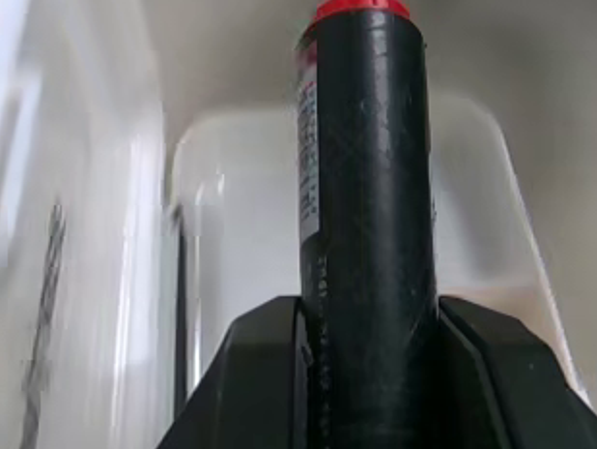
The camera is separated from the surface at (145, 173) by 0.233 m.
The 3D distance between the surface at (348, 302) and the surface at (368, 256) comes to 0.006 m.
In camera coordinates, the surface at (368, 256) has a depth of 0.090 m.
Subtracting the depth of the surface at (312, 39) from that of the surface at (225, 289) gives 0.104 m.
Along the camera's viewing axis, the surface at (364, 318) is 0.087 m out.
